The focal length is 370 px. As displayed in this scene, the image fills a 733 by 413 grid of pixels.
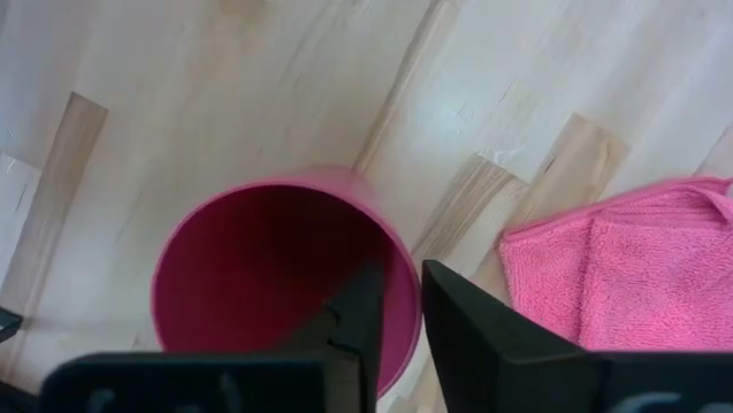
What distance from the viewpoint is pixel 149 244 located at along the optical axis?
0.229 metres

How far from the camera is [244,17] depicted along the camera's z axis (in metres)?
0.206

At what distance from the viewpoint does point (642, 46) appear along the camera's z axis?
0.215m

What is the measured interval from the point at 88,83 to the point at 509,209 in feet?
0.845

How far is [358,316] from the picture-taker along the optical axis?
0.069m

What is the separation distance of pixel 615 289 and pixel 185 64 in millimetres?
284

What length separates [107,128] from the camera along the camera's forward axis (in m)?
0.215

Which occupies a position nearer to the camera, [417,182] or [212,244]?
[212,244]

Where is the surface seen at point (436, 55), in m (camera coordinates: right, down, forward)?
(0.040, -0.086, 0.213)

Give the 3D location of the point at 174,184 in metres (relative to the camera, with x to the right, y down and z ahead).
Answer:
(-0.115, -0.013, 0.222)

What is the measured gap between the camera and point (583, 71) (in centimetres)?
21.6

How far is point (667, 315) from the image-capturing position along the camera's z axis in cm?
22.3

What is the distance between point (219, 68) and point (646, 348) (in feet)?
1.004

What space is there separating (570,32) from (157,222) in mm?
268

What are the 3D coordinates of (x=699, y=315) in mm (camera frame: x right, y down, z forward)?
(201, 66, 220)

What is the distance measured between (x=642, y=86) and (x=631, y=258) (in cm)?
10.2

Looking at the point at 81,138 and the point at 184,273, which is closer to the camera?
the point at 184,273

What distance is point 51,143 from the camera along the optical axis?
21.6 cm

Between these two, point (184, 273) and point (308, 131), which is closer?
point (184, 273)

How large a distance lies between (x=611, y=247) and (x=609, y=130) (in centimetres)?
7.1

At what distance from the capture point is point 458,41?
211mm
